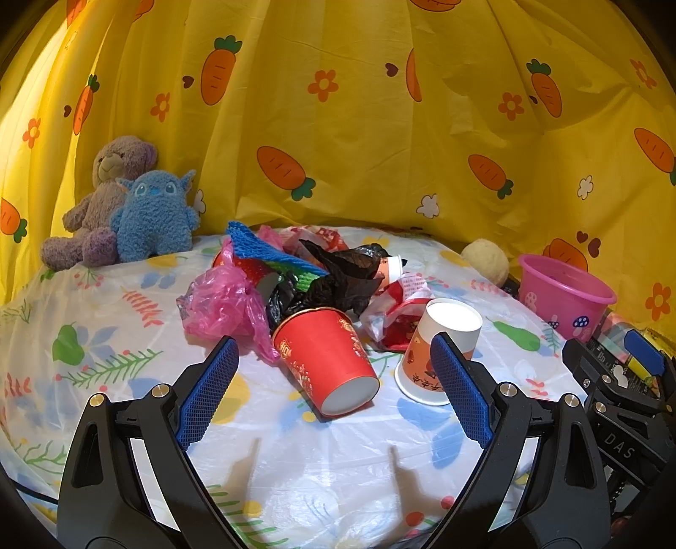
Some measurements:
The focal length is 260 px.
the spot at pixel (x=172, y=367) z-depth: 0.208 m
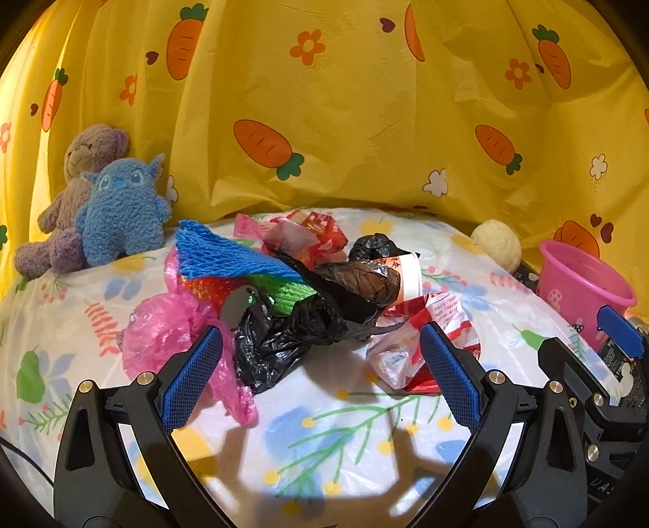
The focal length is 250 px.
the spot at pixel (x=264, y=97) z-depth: 0.406 m
